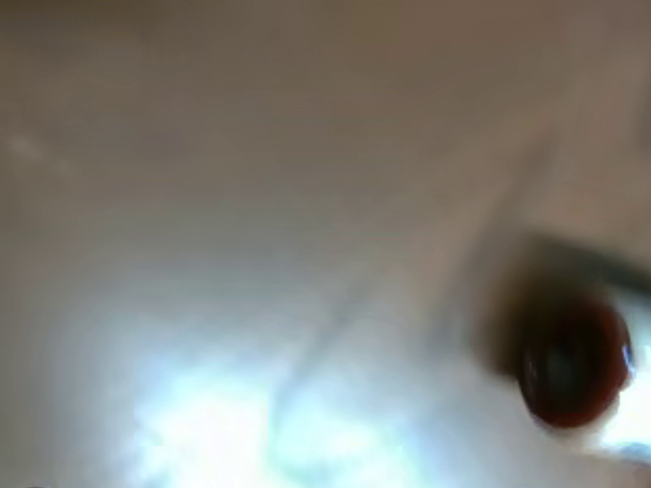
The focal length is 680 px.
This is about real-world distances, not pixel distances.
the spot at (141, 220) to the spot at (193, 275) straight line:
1.2 inches
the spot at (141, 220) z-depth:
10.3 inches
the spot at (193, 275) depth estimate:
10.7 inches
